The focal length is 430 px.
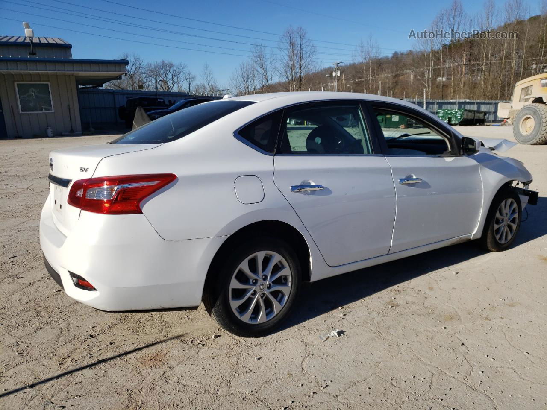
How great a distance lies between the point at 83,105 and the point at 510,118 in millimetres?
27339

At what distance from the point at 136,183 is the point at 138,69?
72.0 m

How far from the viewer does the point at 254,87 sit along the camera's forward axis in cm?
2692

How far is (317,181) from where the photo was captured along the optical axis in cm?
307

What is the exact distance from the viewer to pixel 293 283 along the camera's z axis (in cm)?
306

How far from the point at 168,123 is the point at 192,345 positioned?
168 cm

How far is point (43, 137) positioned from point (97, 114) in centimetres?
999

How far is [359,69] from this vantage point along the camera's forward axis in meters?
51.0

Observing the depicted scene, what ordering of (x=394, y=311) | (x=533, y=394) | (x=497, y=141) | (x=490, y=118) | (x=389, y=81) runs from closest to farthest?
(x=533, y=394)
(x=394, y=311)
(x=497, y=141)
(x=490, y=118)
(x=389, y=81)

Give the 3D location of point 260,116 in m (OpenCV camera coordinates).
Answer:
(-0.09, -0.62, 3.01)

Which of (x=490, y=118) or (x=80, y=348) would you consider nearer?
(x=80, y=348)

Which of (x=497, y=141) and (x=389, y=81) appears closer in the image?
(x=497, y=141)

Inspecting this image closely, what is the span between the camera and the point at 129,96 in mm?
33531

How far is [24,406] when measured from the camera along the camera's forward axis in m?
2.30

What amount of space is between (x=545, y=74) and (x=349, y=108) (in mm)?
15178

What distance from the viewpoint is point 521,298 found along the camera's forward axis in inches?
142

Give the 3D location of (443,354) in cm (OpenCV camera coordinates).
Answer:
(111, 98, 281)

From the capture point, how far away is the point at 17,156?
1385 cm

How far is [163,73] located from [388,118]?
73.8 m

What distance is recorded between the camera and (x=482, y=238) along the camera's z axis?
14.9 ft

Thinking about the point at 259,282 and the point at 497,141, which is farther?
the point at 497,141

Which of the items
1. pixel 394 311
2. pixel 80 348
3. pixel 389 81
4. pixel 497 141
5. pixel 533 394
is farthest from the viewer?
pixel 389 81

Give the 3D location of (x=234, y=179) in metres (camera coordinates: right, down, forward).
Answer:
(-0.24, -0.16, 2.71)
